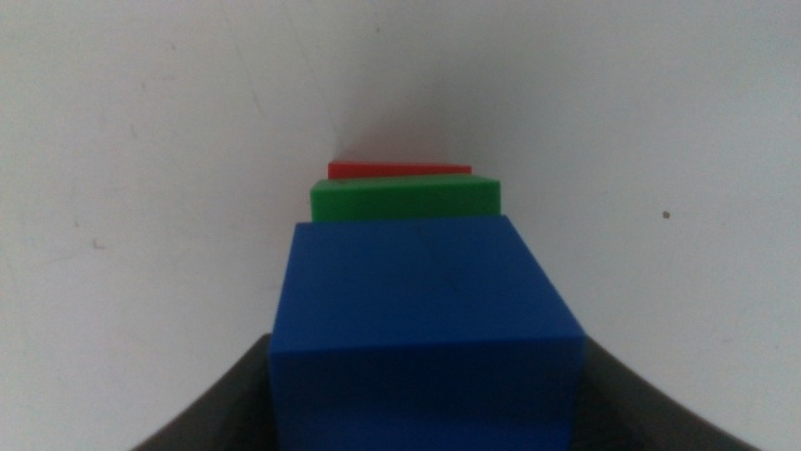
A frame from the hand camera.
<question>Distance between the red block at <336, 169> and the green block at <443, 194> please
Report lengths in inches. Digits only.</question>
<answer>2.7</answer>
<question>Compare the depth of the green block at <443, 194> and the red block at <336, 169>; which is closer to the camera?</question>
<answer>green block</answer>
